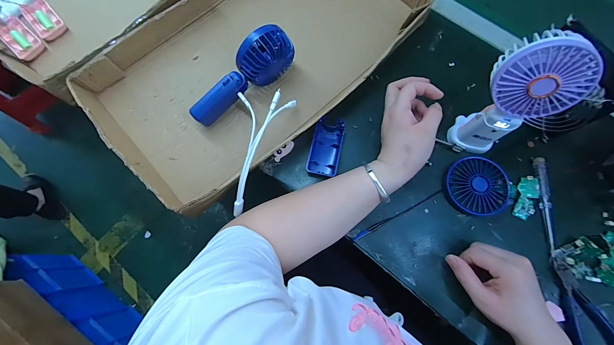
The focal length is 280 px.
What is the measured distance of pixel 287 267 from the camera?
0.351 m

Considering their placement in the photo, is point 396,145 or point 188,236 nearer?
point 396,145

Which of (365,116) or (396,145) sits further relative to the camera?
(365,116)

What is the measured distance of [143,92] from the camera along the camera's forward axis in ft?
1.503

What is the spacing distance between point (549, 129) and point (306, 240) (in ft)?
1.255

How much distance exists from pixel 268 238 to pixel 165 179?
0.656ft

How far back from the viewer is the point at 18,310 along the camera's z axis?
0.619 metres

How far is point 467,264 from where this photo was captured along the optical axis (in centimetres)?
35.0

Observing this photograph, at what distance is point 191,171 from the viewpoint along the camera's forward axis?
1.414 feet

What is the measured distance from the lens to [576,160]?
420 millimetres

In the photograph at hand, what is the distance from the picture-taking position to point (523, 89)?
0.978 ft

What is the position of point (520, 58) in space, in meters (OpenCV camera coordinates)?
(0.214, -0.115, 0.279)

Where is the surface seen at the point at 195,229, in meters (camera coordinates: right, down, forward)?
(-0.452, 0.232, 1.132)

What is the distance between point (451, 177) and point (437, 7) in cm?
31.3

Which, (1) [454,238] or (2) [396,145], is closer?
(2) [396,145]

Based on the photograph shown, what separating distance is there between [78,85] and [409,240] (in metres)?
0.542

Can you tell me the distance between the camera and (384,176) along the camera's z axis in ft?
1.140

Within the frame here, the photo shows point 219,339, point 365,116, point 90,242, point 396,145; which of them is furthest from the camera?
point 90,242

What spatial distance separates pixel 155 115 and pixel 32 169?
3.825 ft

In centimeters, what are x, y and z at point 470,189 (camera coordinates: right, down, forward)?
(23.5, 2.4, 40.1)

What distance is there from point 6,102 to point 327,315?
4.894ft

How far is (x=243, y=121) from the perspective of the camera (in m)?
0.452

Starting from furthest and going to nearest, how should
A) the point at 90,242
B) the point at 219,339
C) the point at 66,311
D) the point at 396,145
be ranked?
the point at 90,242 → the point at 66,311 → the point at 396,145 → the point at 219,339
